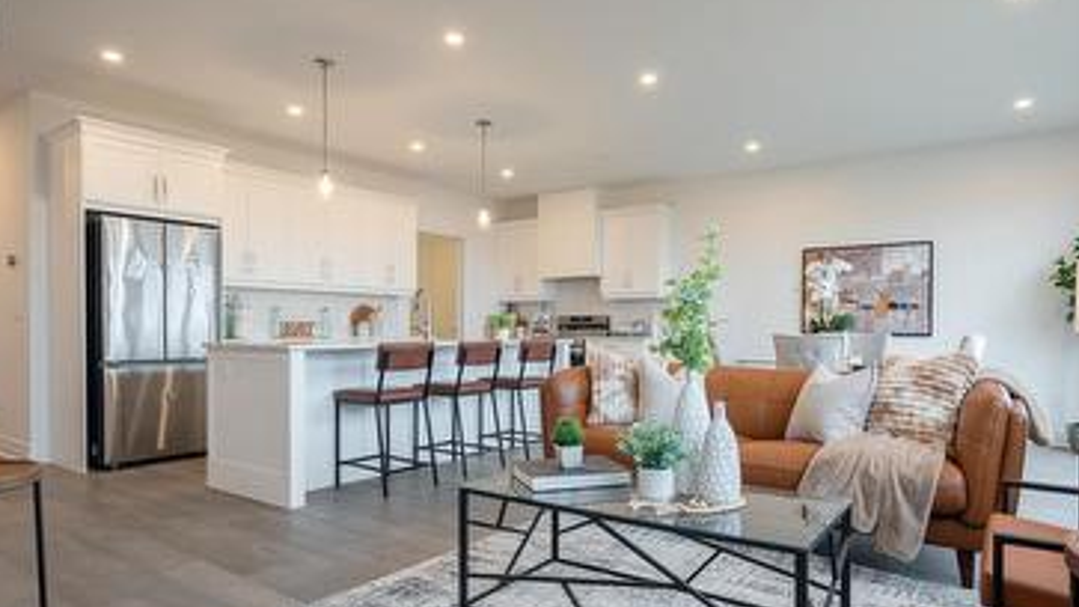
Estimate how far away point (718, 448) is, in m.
2.19
